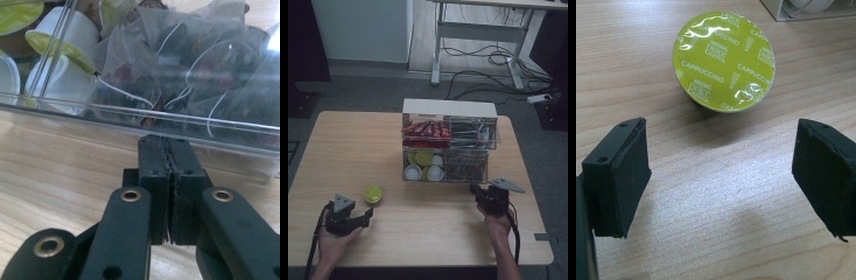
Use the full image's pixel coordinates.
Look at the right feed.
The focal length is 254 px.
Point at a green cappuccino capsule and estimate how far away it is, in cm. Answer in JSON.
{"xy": [724, 60], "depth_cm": 12.5}
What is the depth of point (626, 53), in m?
0.168
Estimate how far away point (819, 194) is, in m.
0.088
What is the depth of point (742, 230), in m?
0.118
